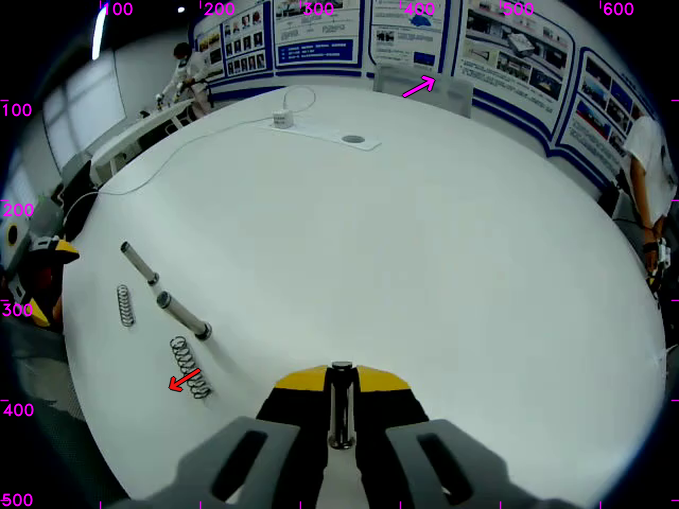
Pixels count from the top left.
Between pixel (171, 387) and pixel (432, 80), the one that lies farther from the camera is pixel (432, 80).
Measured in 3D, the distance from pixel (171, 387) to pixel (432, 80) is 1143 mm.
